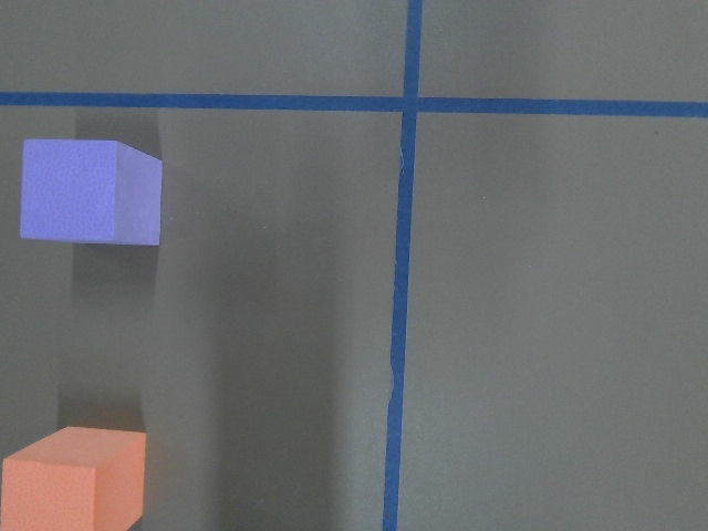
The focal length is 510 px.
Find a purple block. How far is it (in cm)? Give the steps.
Location: (90, 190)
Edge pixels: (89, 243), (92, 141)
Span in pixels = sqrt((92 - 89)**2 + (243 - 141)**2) = 102 px
Actual span ~ 6.1 cm
Depth = focal length * actual span / span in pixels = 510 * 6.1 / 102 = 30.5 cm
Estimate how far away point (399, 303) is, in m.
0.35
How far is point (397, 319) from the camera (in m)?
0.35
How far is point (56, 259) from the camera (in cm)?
37.2
